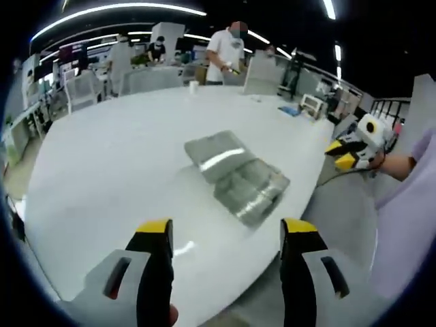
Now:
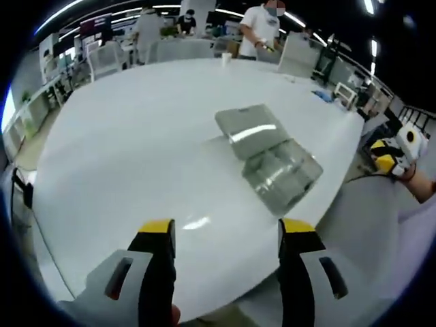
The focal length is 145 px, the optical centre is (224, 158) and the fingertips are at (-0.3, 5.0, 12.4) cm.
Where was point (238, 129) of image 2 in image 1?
[206, 156]
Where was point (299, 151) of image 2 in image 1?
[265, 168]
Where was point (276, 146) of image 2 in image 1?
[243, 166]
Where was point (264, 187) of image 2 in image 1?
[236, 204]
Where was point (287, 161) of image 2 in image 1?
[255, 178]
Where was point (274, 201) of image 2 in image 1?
[247, 215]
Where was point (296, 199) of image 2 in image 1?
[268, 211]
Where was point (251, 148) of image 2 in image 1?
[220, 172]
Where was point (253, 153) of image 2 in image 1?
[222, 175]
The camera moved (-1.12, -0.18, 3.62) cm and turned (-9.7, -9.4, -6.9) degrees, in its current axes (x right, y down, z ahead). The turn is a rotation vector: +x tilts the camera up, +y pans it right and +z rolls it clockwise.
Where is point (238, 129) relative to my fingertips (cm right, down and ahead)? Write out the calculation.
In image 1: (206, 156)
Lens distortion: small
Without the rotation = (206, 156) rotated by (9.7, 9.4, 6.9) degrees = (232, 131)
Disparity in x = 232 - 238 = -6 px, too small to triangulate
Depth ~ 30.6 cm
Right of the camera ~ 3.0 cm
Down from the camera ~ -6.4 cm
Offset = (right, down, depth) - fingertips = (3.0, -6.4, 30.6) - (-0.3, 5.0, 12.4) = (3.3, -11.4, 18.2) cm
If I closed now, would that point be between the fingertips? no
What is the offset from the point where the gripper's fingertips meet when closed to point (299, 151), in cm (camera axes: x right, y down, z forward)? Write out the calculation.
In image 1: (265, 168)
Lens distortion: small
Without the rotation = (265, 168) rotated by (9.7, 9.4, 6.9) degrees = (292, 150)
Disparity in x = 292 - 299 = -7 px, too small to triangulate
Depth ~ 30.8 cm
Right of the camera ~ 17.7 cm
Down from the camera ~ -1.7 cm
Offset = (right, down, depth) - fingertips = (17.7, -1.7, 30.8) - (-0.3, 5.0, 12.4) = (18.0, -6.7, 18.4) cm
If I closed now, would that point be between the fingertips? no
